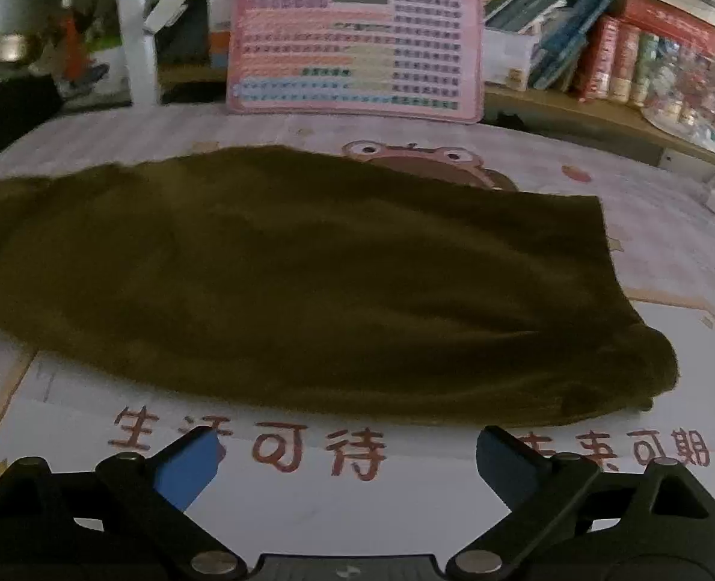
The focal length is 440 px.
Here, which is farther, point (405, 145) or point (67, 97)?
point (67, 97)

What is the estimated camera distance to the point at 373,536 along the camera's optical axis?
16.4 centimetres

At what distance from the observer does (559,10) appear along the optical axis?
0.494 m

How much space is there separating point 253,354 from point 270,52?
426 millimetres

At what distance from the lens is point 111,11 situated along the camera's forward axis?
61.4 cm

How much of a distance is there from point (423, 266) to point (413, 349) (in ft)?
0.228

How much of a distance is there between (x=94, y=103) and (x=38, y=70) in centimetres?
14.1

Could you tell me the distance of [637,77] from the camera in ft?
1.886

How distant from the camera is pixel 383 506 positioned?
175 millimetres

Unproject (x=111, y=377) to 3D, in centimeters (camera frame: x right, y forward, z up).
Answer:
(-13.2, 21.4, -4.5)

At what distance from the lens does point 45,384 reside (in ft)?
0.675

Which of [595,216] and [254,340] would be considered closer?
[254,340]

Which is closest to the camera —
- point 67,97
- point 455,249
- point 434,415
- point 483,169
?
point 434,415

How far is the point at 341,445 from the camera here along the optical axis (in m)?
0.197

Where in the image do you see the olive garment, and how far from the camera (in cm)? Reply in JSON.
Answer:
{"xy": [264, 285], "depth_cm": 24.9}

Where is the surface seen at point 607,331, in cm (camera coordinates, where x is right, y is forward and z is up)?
(14.9, 23.9, -2.2)

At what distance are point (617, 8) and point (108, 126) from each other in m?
0.737

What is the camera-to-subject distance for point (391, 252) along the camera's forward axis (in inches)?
11.21
